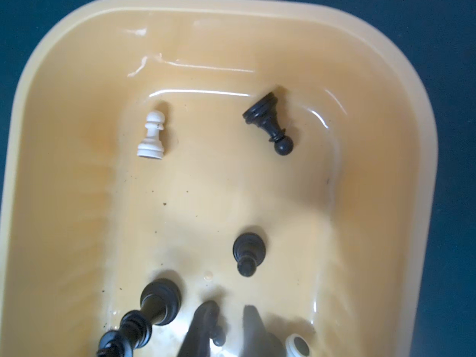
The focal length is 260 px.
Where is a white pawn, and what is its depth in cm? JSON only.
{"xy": [150, 149], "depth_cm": 15.5}
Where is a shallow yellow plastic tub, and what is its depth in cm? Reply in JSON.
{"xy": [110, 219], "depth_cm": 16.9}
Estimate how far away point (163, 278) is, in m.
0.166
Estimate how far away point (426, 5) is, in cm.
15.0
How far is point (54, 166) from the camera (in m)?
0.127
